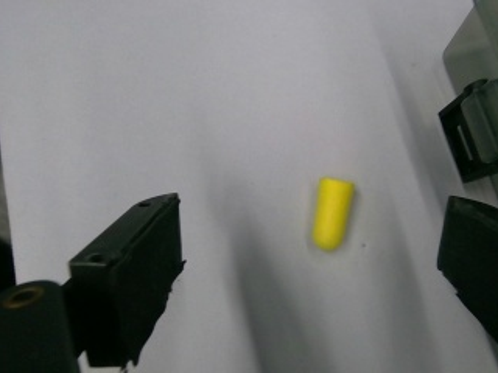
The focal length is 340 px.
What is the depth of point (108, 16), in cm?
14.9
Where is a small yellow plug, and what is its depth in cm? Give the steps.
Position in the image: (332, 213)
Opposite edges: (325, 251), (338, 179)
Apparent span = sqrt((338 - 325)^2 + (251 - 179)^2) = 73 px
True span ≈ 2.5 cm
Distance = focal length * true span / apparent span = 340 * 2.5 / 73 = 11.6 cm
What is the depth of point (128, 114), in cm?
14.0
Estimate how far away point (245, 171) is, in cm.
13.0
